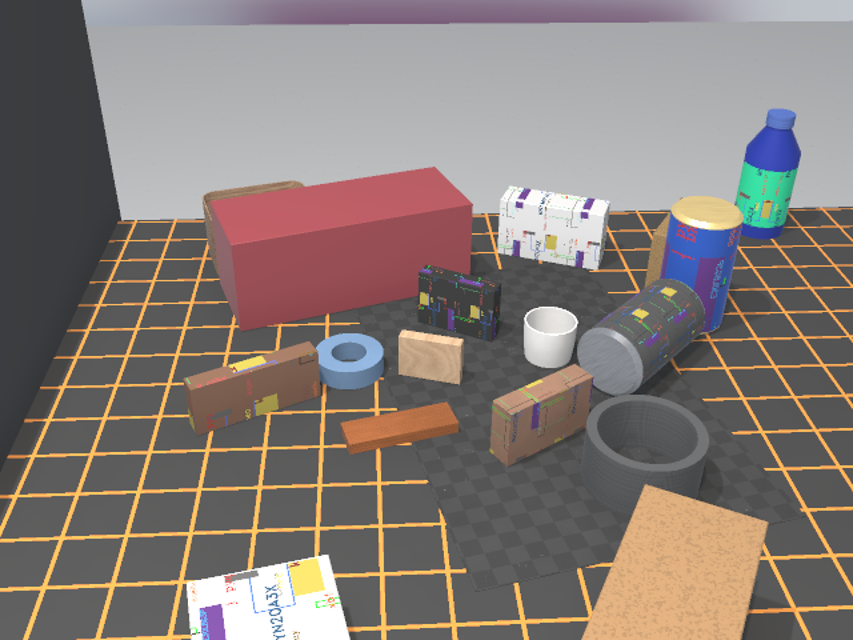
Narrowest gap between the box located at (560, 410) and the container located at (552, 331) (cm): 6.6 cm
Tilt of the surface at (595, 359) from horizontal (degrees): 90 degrees
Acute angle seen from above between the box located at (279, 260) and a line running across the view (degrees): 22 degrees
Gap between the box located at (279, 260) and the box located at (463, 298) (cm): 3.4 cm
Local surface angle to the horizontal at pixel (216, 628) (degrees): 0 degrees
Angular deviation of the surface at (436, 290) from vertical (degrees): 0 degrees
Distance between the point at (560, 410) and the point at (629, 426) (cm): 5.8 cm
